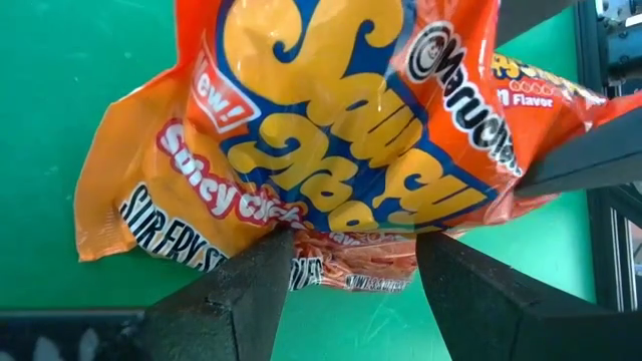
The left-right offset of the red Maruchan noodle packet at (x=339, y=120) with respect to the end effector is 0.007 m to the left.
The depth of the red Maruchan noodle packet at (x=339, y=120) is 0.070 m.
According to the wrist camera, the red Maruchan noodle packet at (x=339, y=120) sits relative to the claw's center line at 0.044 m up.
